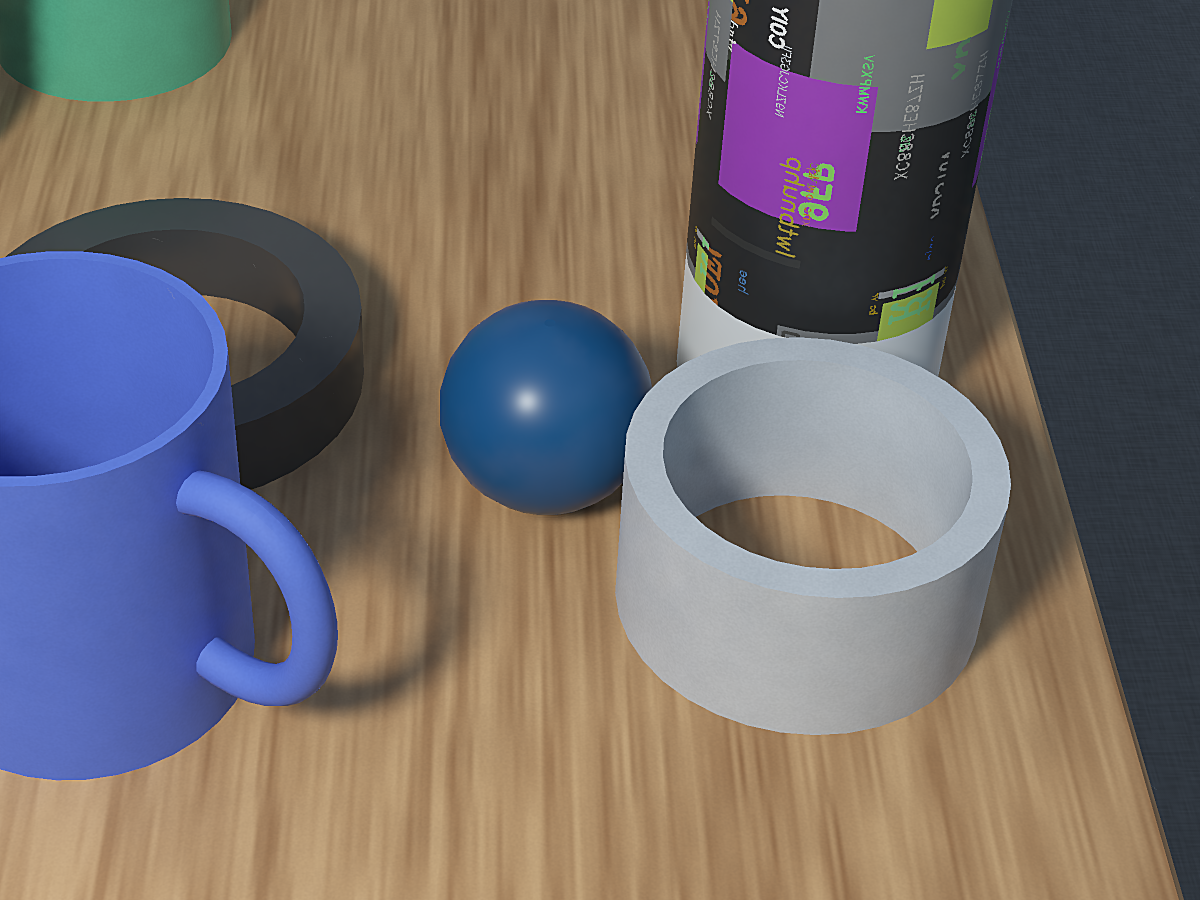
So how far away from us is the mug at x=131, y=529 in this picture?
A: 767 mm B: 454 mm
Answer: B
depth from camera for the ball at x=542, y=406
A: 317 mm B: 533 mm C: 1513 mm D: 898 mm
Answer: B
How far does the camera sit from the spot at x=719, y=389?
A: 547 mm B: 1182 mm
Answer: A
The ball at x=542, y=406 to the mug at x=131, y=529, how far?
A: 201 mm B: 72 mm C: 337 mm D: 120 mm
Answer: D
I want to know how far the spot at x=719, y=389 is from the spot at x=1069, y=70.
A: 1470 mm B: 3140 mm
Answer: A
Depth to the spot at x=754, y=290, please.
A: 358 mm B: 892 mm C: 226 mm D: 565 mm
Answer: D
